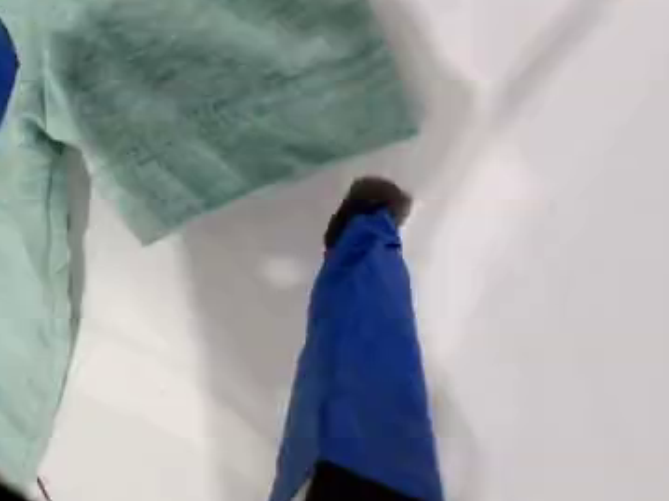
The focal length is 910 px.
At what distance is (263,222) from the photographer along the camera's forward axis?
244 millimetres

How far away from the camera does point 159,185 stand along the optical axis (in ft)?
0.787

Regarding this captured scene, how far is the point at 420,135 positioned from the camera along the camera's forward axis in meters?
0.223

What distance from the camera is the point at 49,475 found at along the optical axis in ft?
0.994

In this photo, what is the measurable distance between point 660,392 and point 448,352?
0.180 ft

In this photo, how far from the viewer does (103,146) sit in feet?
0.778

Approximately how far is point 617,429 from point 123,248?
0.144 m

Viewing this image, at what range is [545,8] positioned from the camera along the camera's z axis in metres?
0.204

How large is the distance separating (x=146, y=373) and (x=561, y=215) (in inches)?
5.21

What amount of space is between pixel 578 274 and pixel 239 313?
0.307ft

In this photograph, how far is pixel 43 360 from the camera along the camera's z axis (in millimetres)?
283

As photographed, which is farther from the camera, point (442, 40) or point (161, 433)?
point (161, 433)

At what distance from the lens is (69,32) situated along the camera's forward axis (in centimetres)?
22.9

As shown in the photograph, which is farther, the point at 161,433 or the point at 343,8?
the point at 161,433

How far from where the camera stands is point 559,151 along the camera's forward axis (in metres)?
0.216

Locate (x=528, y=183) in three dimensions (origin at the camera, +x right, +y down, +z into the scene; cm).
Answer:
(4.7, -1.6, 22.2)

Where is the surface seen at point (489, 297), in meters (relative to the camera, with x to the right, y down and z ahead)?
(0.040, 0.012, 0.237)

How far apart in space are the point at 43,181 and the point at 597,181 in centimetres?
14.8

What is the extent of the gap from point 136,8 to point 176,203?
51mm

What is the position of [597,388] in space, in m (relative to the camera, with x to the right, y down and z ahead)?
(0.069, 0.036, 0.240)

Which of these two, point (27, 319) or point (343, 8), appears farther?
point (27, 319)
